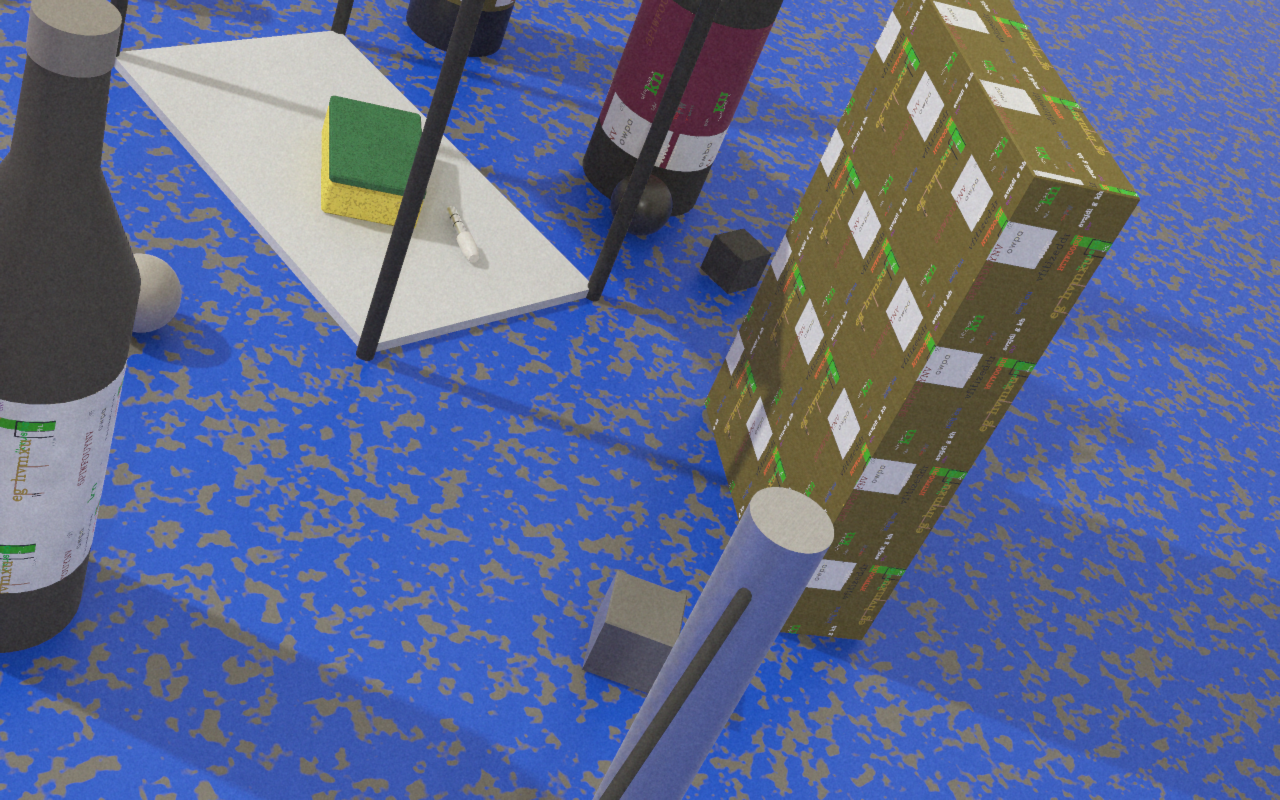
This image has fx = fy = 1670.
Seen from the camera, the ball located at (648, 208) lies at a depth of 44.5 inches.
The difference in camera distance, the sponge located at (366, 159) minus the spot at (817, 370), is 6.0 inches.
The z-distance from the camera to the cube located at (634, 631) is 32.2 inches.
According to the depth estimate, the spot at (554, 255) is 43.1 inches from the camera.
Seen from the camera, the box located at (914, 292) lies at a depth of 31.8 inches.
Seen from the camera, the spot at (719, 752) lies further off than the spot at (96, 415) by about 6.4 inches.
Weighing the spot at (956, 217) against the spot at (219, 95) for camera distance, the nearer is the spot at (956, 217).
